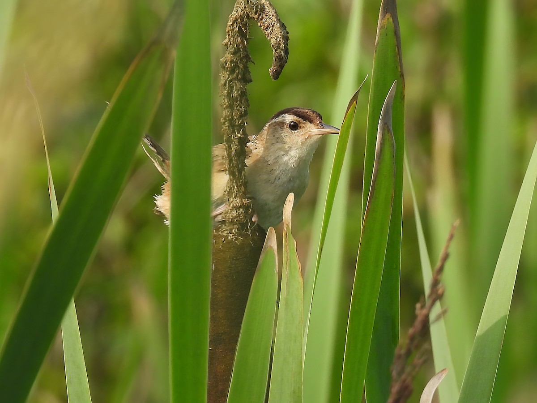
Please determine how far apart the bird located at (263,165) and point (50,40) are.
Answer: 16.1 centimetres
Give me the depth of point (290,284).
Answer: 21.6 centimetres
When you look at this photo, can you tell me which of the two, the bird or point (181,75), is positioned farther away from the camera that took it?
Answer: The bird
Point (413,338) is how far from the camera?
Answer: 20.0 centimetres
Guess how far point (50,40) is from the lens.
Answer: 20.8 centimetres
